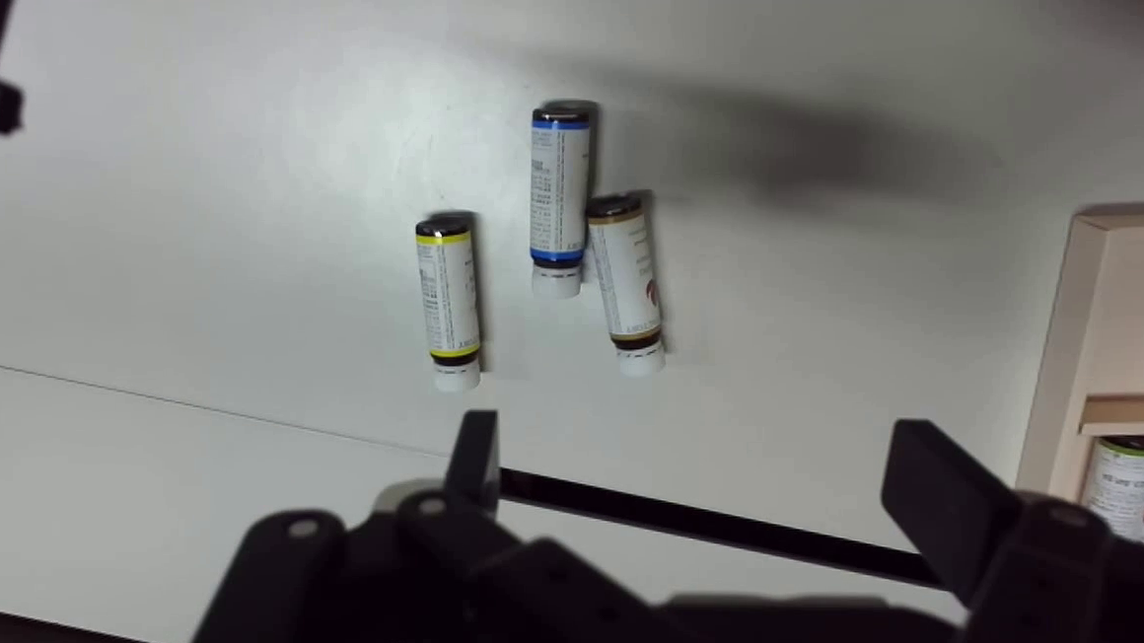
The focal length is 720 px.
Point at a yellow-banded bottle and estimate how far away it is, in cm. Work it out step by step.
Location: (449, 293)
Edges: (442, 216), (455, 390)
Apparent size = √((455 − 442)² + (390 − 216)²) = 174 px
Real size ≈ 8.0 cm
Depth = focal length × real size ÷ apparent size = 720 × 8.0 ÷ 174 = 33.1 cm
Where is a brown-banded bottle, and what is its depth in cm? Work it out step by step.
Location: (629, 276)
Edges: (615, 195), (637, 374)
Apparent size = √((637 − 615)² + (374 − 195)²) = 180 px
Real size ≈ 8.0 cm
Depth = focal length × real size ÷ apparent size = 720 × 8.0 ÷ 180 = 32.0 cm
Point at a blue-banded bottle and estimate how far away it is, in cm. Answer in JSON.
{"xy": [560, 192], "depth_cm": 29.7}
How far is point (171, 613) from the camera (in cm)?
44.0
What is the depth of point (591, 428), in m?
0.361
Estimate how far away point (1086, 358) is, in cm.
30.5
